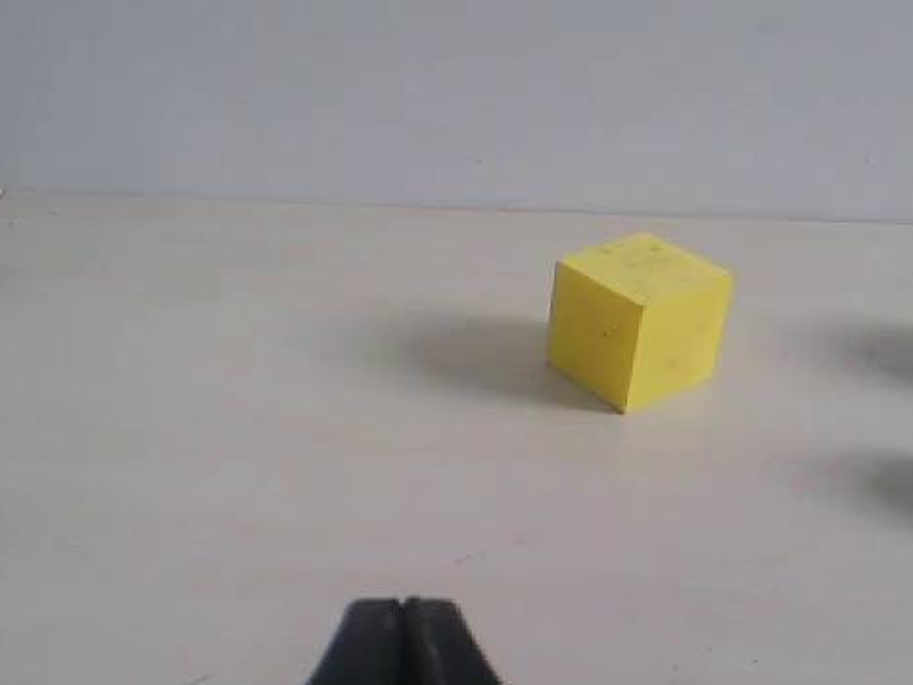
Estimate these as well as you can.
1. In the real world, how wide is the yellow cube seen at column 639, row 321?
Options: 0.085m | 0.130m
0.085m
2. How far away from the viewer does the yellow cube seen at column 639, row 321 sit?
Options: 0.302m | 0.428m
0.428m
